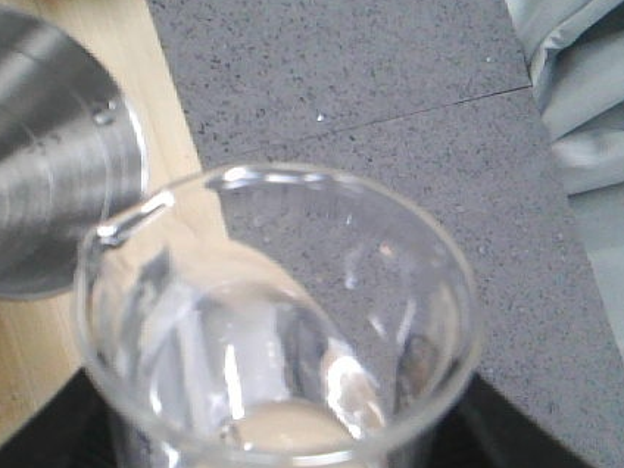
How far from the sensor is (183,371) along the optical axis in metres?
0.140

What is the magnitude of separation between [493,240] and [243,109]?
0.664 feet

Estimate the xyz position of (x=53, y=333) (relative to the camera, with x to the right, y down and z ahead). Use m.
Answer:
(-0.087, 0.033, 0.241)

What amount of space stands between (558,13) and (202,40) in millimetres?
287

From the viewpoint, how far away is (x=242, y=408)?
0.137 m

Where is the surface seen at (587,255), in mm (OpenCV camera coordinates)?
(211, 16, 569)

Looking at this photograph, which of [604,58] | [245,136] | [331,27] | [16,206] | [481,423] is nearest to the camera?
[481,423]

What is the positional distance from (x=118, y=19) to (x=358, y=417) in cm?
20.5

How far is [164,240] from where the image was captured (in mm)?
113

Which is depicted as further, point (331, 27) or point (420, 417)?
point (331, 27)

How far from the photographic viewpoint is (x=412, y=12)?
0.452m

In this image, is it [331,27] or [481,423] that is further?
[331,27]

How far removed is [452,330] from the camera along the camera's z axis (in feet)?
0.345

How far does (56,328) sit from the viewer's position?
0.792 feet

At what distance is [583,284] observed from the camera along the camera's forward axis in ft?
1.735

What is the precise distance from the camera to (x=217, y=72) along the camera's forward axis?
33.4 centimetres

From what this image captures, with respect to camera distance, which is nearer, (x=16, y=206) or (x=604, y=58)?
(x=16, y=206)

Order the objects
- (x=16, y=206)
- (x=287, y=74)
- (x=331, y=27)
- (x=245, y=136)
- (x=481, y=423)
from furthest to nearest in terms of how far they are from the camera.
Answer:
(x=331, y=27) > (x=287, y=74) > (x=245, y=136) > (x=16, y=206) > (x=481, y=423)

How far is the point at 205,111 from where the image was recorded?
0.325 m

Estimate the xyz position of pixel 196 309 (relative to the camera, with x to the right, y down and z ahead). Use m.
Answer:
(-0.023, 0.015, 0.143)

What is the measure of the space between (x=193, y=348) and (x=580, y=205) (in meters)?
0.470

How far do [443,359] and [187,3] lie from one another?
267mm

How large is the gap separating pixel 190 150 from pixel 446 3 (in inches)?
10.34
